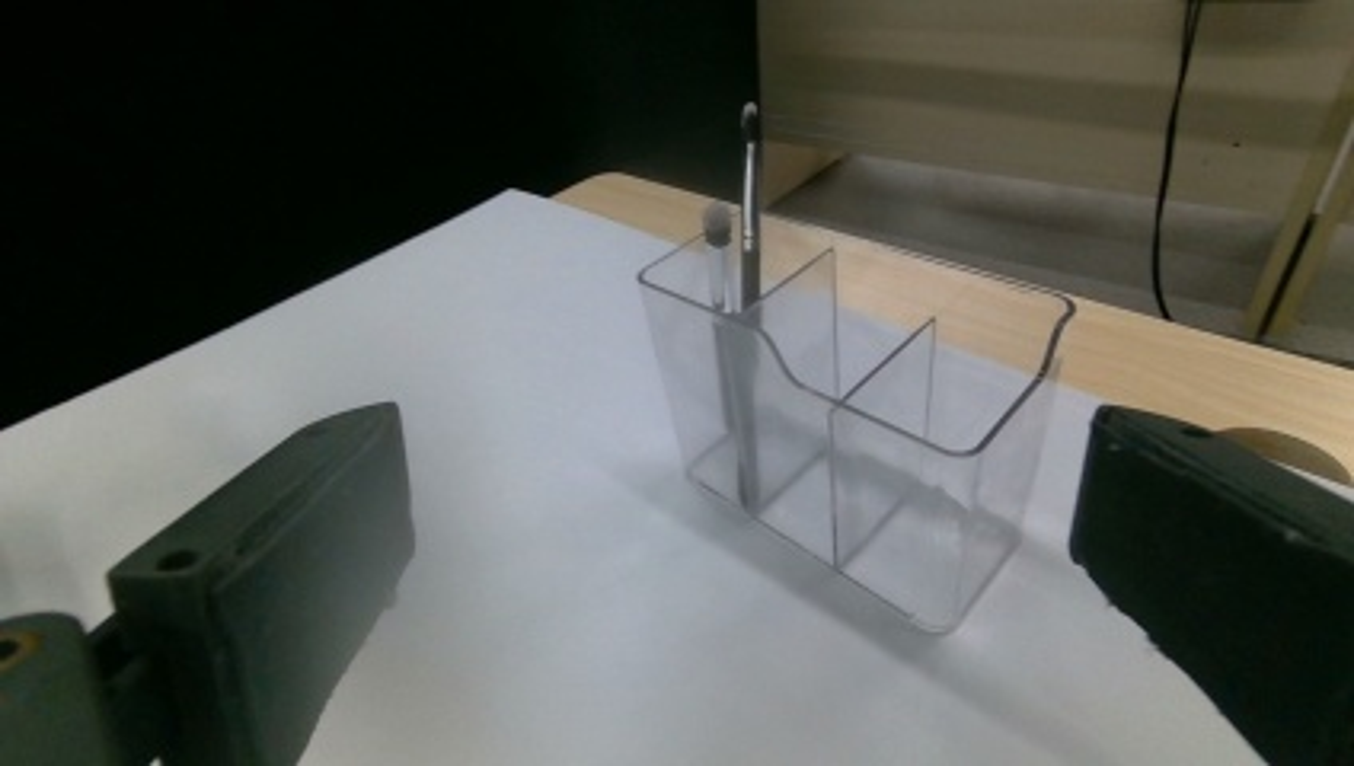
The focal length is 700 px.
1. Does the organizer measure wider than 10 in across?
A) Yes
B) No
B)
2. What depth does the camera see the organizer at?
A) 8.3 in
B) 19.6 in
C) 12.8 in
A)
